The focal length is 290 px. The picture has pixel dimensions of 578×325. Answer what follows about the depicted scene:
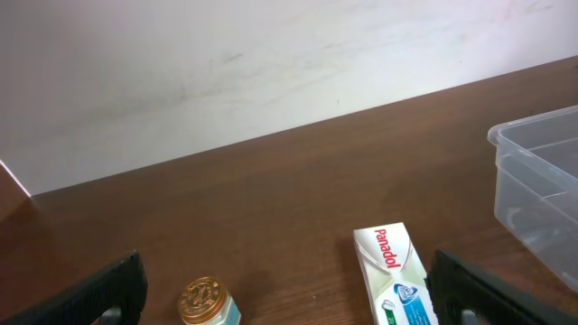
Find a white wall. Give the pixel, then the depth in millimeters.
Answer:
(270, 62), 572 millimeters

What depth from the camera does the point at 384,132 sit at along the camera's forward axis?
52.8 cm

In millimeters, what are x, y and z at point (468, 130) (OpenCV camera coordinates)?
(285, -53, 465)

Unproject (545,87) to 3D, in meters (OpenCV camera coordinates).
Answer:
(0.469, -0.141, 0.533)

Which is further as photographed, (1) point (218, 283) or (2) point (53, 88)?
(2) point (53, 88)

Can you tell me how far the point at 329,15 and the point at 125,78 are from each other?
1.334 feet

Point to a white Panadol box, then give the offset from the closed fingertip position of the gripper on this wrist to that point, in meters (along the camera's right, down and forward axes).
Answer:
(396,276), offset (0.090, 0.060, 0.147)

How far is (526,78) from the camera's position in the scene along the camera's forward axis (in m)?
0.58

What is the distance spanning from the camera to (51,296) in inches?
14.17

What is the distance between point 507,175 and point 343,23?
15.93 inches

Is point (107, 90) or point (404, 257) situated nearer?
point (404, 257)

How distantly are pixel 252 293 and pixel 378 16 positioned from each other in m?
0.52

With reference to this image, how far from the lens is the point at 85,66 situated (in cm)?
54.8

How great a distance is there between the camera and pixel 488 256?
0.887ft

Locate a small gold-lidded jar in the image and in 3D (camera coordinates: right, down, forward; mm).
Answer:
(208, 302), at (-66, 112, 234)

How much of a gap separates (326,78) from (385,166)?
0.25m

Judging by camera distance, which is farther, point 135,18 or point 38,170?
point 38,170

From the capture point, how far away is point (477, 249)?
0.28 m

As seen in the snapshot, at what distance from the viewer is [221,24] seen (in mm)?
534

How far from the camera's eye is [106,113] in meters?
0.59
